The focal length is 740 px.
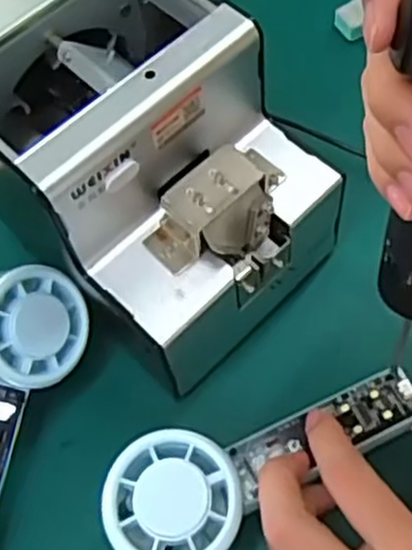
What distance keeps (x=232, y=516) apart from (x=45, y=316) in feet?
0.418

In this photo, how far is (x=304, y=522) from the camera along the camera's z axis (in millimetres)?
300

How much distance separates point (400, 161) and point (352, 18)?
301 mm

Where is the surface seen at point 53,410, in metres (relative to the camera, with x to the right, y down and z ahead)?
(-0.080, 0.070, 0.402)

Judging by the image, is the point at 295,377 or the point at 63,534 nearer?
the point at 63,534

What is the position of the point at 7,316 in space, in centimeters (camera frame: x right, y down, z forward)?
(-9.4, 1.9, 35.6)

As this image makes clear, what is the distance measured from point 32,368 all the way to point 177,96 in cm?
14.8

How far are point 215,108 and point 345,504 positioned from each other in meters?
0.193

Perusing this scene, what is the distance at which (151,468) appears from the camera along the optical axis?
326mm

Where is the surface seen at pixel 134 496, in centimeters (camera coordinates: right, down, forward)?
(-3.0, 9.1, 32.1)

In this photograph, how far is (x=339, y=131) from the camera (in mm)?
594

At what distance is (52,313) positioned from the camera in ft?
1.203

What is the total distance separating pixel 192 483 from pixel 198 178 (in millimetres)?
132

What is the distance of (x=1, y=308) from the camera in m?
0.355

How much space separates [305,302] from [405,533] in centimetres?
15.4

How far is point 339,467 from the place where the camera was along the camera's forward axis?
31.3cm

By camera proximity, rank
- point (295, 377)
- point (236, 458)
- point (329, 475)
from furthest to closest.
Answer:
point (295, 377), point (236, 458), point (329, 475)

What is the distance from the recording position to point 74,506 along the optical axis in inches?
15.17

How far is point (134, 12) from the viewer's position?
0.374m

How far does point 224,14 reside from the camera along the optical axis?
1.057 feet

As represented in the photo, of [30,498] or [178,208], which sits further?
[30,498]

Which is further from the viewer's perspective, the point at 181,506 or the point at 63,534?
the point at 63,534

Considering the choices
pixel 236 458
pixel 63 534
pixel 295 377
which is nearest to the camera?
pixel 236 458
